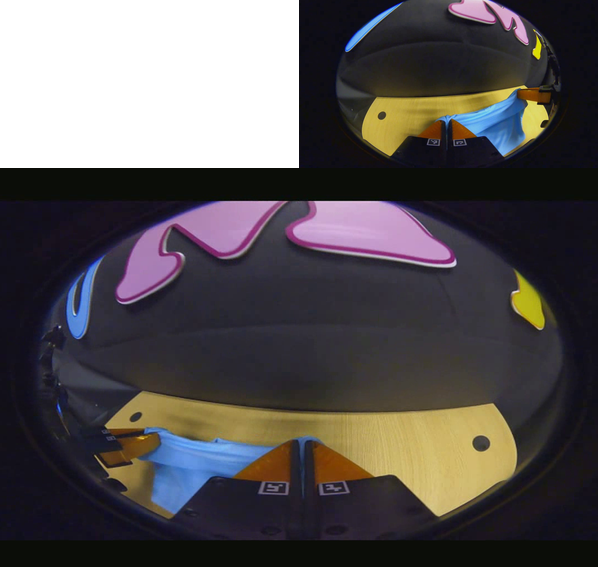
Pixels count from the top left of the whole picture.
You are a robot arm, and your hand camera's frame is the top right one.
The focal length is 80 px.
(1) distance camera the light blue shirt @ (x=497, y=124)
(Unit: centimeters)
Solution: 16.8 centimeters
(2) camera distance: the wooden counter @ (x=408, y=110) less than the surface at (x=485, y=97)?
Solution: yep
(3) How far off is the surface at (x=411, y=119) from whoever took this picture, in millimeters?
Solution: 210 millimeters
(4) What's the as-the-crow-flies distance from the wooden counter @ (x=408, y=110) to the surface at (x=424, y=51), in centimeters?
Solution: 24.0 centimeters
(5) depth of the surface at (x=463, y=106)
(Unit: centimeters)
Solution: 27.1 centimeters
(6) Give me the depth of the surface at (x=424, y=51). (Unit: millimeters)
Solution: 139 millimeters
